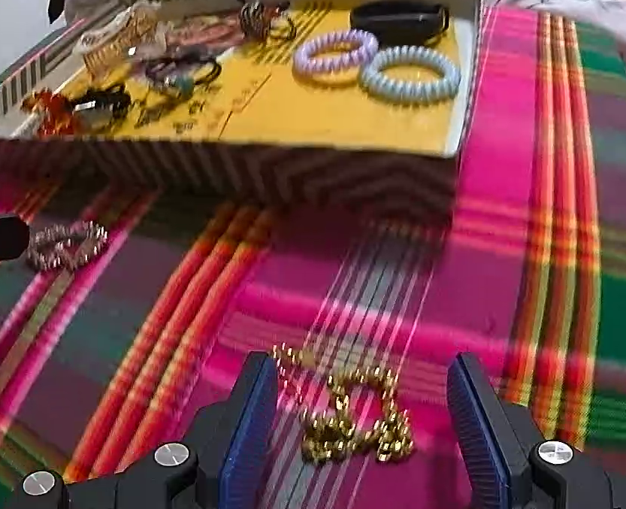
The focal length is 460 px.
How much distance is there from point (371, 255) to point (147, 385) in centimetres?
9.5

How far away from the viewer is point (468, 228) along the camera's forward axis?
0.17 meters

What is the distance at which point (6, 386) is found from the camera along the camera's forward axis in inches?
6.18

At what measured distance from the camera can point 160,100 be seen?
0.877 feet

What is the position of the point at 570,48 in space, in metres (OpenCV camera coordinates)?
(0.174, -0.143, 0.260)

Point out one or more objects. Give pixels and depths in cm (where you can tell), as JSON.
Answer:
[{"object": "gold chain", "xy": [352, 410]}, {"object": "silver chain", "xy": [66, 245]}, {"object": "pale blue coil", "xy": [412, 76], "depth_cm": 24.6}, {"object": "yellow tray", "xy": [228, 177], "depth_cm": 19.2}, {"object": "lilac coil", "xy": [337, 53]}]

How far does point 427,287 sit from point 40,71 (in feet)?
1.12

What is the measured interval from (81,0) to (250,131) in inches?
31.48

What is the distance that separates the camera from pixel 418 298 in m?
0.16

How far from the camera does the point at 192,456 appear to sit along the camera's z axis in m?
0.08

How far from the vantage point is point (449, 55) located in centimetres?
26.0

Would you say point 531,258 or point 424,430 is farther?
point 531,258

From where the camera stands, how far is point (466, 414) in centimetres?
9.7

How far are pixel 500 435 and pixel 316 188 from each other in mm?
123

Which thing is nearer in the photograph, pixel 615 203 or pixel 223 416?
pixel 223 416

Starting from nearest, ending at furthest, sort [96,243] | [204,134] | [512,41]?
[96,243] → [204,134] → [512,41]

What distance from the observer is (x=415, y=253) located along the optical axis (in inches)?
6.69

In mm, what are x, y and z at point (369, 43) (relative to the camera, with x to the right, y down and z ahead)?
(30, -121, 246)
